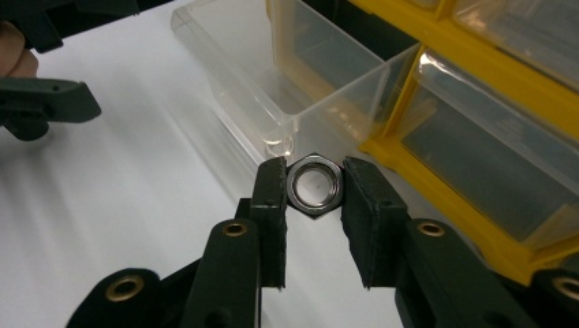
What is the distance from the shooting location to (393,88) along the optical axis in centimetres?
18.9

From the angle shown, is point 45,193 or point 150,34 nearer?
point 45,193

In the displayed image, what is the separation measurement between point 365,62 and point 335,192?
0.115 meters

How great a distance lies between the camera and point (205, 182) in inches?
9.29

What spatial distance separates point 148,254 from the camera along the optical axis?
20.5cm

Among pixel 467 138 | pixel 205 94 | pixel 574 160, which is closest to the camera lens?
pixel 574 160

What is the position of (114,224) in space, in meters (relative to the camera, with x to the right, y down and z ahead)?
(-0.128, 0.044, 0.217)

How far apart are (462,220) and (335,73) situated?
133 millimetres

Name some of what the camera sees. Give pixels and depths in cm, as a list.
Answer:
- hexagonal steel nut [313, 185]: 9.2 cm

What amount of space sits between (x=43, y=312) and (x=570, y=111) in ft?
0.985

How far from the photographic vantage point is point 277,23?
0.756 ft

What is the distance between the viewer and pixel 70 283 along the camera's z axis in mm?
195

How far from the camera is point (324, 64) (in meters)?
0.212

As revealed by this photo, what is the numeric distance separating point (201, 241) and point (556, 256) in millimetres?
214

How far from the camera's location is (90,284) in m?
0.194

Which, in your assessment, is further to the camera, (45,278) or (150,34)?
(150,34)

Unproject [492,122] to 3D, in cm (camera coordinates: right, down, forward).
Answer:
(10.0, -2.1, 14.4)

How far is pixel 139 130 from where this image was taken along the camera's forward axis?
10.40 inches
